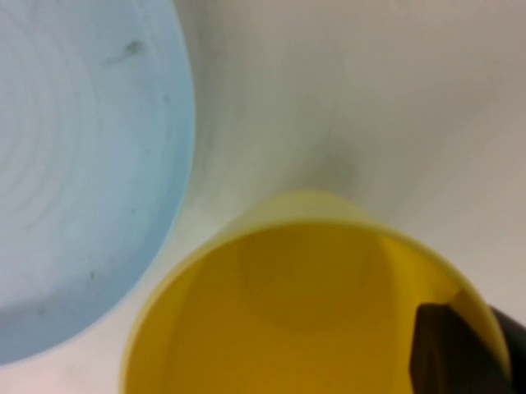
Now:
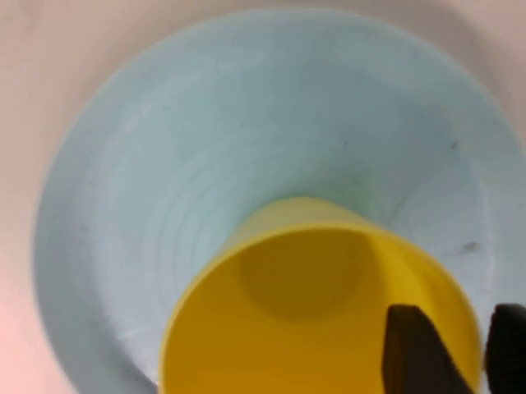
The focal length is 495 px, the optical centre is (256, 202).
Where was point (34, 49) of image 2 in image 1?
out of view
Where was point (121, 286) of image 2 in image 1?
out of view
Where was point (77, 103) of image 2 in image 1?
out of view
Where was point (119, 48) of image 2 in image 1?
out of view
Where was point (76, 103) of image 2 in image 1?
out of view
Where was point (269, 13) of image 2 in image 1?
out of view
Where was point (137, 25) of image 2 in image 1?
out of view
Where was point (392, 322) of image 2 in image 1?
on the gripper
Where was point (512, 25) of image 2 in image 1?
out of view
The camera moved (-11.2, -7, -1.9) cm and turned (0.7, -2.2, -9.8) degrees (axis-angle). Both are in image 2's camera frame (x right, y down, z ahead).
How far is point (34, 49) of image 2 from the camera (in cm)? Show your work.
Same point in image 1: out of view, so can't triangulate
Depth ≈ 20.1 cm
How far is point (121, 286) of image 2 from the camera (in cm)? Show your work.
Same point in image 1: out of view, so can't triangulate
Depth ≈ 22.0 cm
